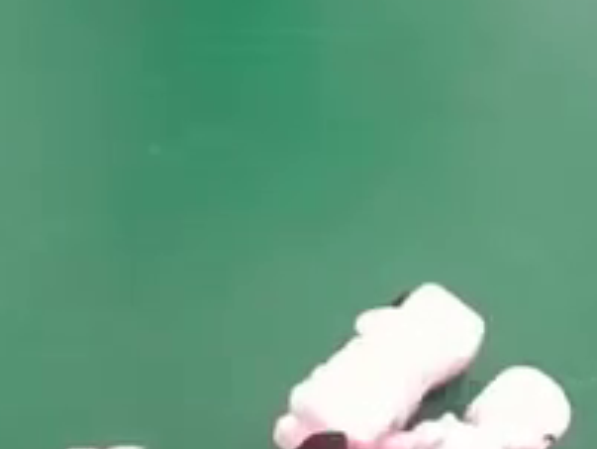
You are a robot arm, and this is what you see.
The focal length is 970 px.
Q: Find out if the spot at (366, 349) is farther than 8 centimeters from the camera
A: Yes.
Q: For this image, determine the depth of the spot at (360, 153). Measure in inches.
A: About 6.6 inches.
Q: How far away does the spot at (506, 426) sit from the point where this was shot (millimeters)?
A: About 123 millimeters.
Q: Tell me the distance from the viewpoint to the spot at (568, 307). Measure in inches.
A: About 5.7 inches.
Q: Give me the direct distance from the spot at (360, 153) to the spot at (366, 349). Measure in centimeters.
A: About 4.7 centimeters.
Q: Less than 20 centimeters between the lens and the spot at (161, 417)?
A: Yes.
